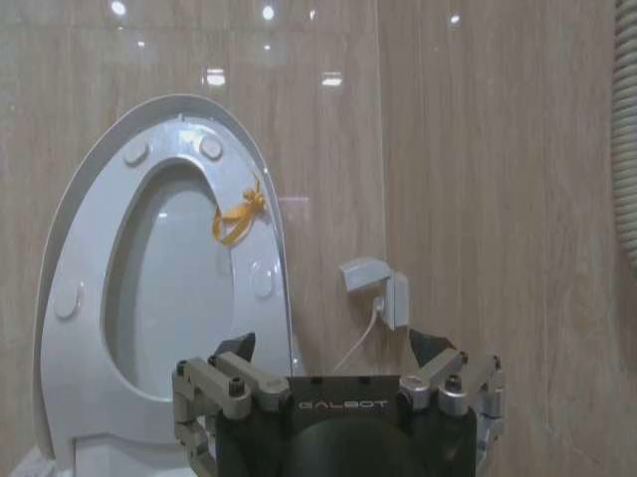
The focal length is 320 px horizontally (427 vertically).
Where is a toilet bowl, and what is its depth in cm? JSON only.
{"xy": [142, 293], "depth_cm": 54.4}
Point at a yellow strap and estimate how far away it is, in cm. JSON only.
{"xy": [242, 214], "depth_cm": 52.8}
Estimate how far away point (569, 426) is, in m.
0.324
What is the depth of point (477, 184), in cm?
47.0
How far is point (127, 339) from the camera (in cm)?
51.5
